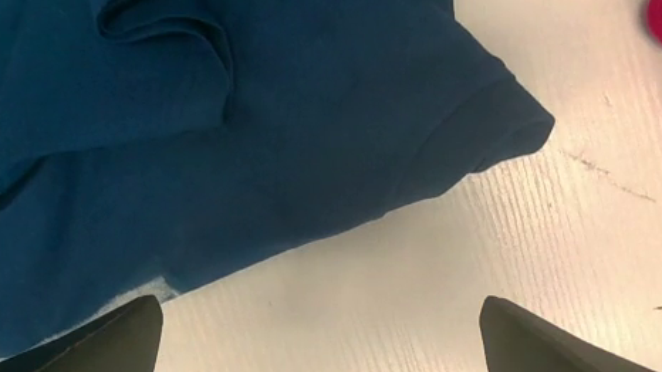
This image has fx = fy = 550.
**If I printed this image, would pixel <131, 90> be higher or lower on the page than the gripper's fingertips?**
higher

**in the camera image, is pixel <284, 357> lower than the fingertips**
yes

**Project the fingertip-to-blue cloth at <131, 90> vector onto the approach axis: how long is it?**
0.147 m

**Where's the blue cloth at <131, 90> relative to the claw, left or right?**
left

